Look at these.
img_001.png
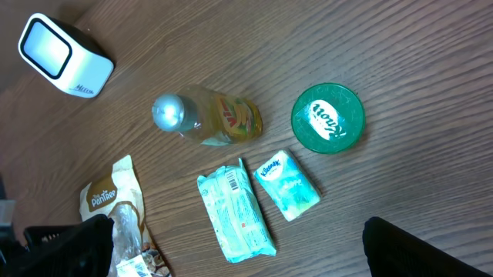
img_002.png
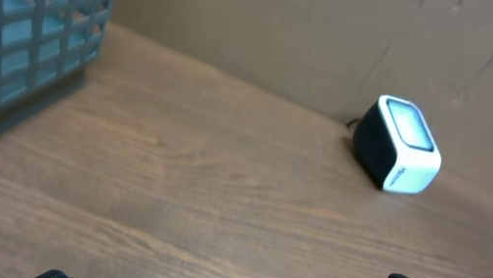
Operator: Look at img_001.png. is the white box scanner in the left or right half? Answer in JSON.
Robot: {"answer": "left"}
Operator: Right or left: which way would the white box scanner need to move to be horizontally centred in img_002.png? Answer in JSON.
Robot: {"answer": "left"}
